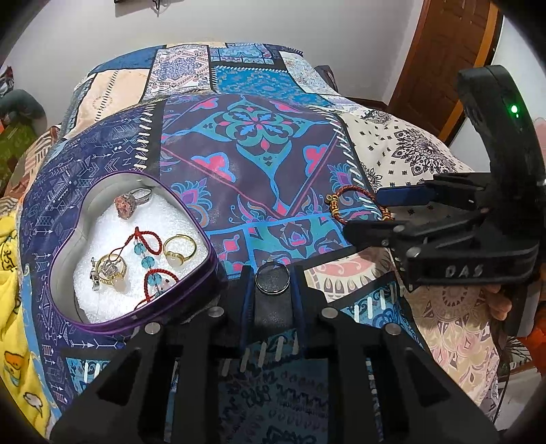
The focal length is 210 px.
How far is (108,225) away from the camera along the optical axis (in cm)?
10.1

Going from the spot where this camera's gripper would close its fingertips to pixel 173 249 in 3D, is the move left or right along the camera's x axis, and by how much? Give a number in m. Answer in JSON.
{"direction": "left", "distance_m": 0.051}

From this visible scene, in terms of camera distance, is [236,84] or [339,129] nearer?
[339,129]

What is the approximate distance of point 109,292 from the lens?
0.077 m

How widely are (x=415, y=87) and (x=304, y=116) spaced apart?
194.3 cm

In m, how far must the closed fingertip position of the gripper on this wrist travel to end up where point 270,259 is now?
0.010

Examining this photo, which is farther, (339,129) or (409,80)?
(409,80)

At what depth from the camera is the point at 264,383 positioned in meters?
0.084

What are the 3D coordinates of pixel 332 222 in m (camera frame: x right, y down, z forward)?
(0.046, 0.002, 0.161)

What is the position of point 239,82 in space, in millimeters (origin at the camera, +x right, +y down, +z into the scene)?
(-86, -337, 430)

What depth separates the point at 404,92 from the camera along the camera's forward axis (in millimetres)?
1406

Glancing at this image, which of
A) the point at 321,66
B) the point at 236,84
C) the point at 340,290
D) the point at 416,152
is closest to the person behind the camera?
the point at 340,290

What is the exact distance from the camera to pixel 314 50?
113.1 cm

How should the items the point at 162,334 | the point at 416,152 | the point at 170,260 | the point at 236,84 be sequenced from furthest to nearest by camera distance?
the point at 236,84, the point at 416,152, the point at 170,260, the point at 162,334

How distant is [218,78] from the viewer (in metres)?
0.422

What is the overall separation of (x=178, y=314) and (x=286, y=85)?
1.778ft

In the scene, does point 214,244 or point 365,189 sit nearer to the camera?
point 214,244

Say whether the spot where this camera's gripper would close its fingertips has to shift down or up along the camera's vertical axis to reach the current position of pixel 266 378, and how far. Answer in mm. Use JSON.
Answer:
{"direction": "down", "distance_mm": 48}

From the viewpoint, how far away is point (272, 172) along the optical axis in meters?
0.171

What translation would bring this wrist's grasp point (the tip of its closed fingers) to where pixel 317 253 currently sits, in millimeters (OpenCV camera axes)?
(30, -12, 9)

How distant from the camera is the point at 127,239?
9.8cm

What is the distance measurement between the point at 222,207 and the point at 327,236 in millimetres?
79

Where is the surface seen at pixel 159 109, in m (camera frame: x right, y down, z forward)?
(-0.122, -0.118, 0.177)

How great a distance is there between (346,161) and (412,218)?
0.287ft

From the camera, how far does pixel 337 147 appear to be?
0.199 metres

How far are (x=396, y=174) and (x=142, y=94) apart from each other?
523 millimetres

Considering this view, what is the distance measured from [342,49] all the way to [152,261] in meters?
1.813
